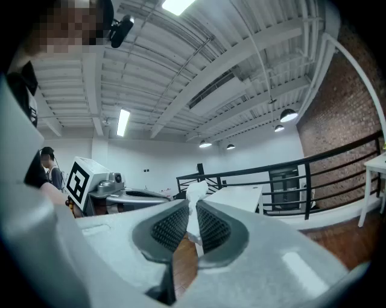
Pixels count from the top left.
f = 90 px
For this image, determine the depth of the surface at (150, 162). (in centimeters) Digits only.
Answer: 342.7
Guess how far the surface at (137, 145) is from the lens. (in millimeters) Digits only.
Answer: 3217
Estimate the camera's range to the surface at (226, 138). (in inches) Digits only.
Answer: 268.0
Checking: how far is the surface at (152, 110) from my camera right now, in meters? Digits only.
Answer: 2.458
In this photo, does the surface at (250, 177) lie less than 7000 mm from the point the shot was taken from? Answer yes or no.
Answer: Yes.
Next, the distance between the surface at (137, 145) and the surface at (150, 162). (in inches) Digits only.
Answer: 32.1
